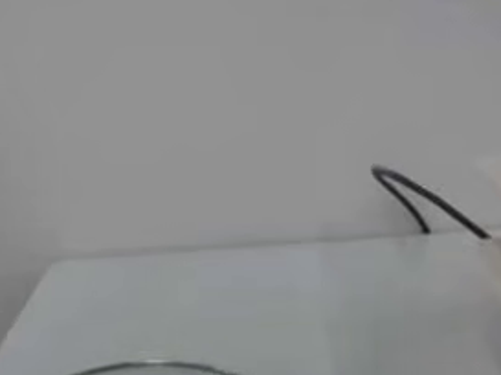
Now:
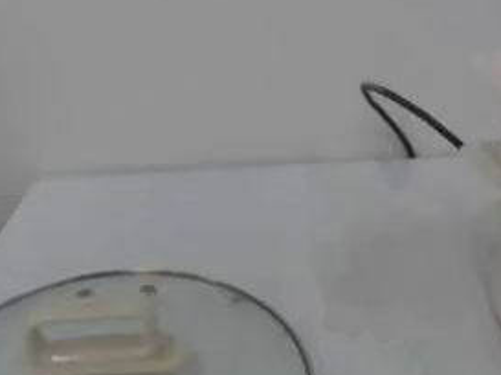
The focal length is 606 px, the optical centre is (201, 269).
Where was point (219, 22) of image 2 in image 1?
[229, 110]
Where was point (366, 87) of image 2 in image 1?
[377, 171]
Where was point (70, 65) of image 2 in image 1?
[85, 153]
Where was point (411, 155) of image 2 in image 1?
[427, 231]
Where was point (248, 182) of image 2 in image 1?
[262, 264]
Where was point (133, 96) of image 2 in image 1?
[146, 181]
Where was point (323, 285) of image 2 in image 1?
out of view
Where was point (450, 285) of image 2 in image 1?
out of view
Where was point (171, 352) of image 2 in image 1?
out of view
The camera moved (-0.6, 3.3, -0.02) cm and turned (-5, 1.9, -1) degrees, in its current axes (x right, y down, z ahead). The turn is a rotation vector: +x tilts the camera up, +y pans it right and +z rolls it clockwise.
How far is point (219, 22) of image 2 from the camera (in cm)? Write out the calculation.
Same point in image 1: (229, 110)
Lens distortion: small
With the camera's turn undone = (229, 110) rotated by (5, -1.9, 1) degrees = (213, 53)
Shift in y = 53 - 22 = 31 px
Pixels from centre = 53 - 269 = -216 px
Depth = (focal length * move down - pixels from centre * move ahead) / shift = (606 * 3.3 - (-216) * (-0.02)) / 31 = (1999.8 - 4.32) / 31 = 1995.48 / 31 = 64.4 cm
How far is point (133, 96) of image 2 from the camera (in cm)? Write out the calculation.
Same point in image 1: (146, 181)
Lens distortion: small
With the camera's turn undone = (146, 181) rotated by (5, -1.9, 1) degrees = (127, 125)
Shift in y = 125 - 96 = 29 px
Pixels from centre = 125 - 269 = -144 px
Depth = (focal length * move down - pixels from centre * move ahead) / shift = (606 * 3.3 - (-144) * (-0.02)) / 29 = (1999.8 - 2.88) / 29 = 1996.92 / 29 = 68.9 cm
